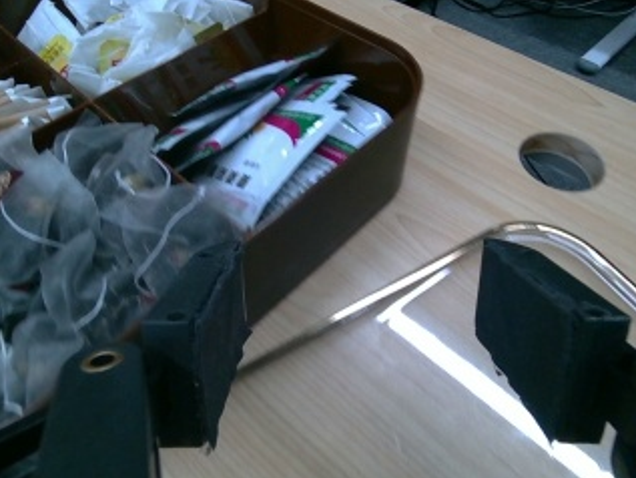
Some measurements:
Prompt: Please tell me whether the point at 402,376 or the point at 211,45 is farther from the camera.
Response: point at 211,45

Prompt: Which is the closer of the two, the point at 175,181 or the point at 626,223?
Response: point at 175,181

Prompt: Which is more close to camera, the point at 255,143 or the point at 486,75?
Response: point at 255,143

Prompt: I'd like the distance from the camera to the point at 257,149. Use inches. Leave out the unit.
Response: 8.2

Prompt: How far is the point at 626,223 from the point at 175,181 (inches)? Leave out the unit.
Response: 9.3

